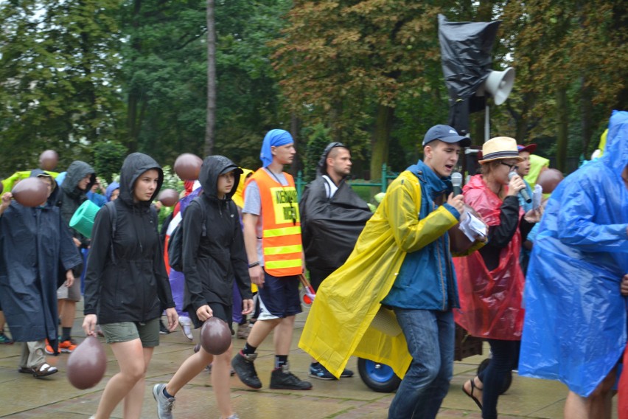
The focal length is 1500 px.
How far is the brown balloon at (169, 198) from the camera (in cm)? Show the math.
Edges: (157, 198), (179, 198)
Actual size ~ 27.0 cm
Size in pixels = 179 - 157 = 22 px
Distance = focal length * actual size / size in pixels = 1500 * 27.0 / 22 = 1840.9 cm
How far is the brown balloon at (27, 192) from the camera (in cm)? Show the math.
Edges: (11, 191), (48, 191)
Actual size ~ 32.4 cm
Size in pixels = 48 - 11 = 37 px
Distance = focal length * actual size / size in pixels = 1500 * 32.4 / 37 = 1313.5 cm
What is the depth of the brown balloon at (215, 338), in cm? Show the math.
Edges: (215, 317), (215, 355)
Actual size ~ 23.3 cm
Size in pixels = 355 - 317 = 38 px
Distance = focal length * actual size / size in pixels = 1500 * 23.3 / 38 = 919.7 cm
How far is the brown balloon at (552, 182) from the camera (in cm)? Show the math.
Edges: (560, 171), (542, 193)
Actual size ~ 24.9 cm
Size in pixels = sqrt((560 - 542)**2 + (193 - 171)**2) = 28 px
Distance = focal length * actual size / size in pixels = 1500 * 24.9 / 28 = 1333.9 cm
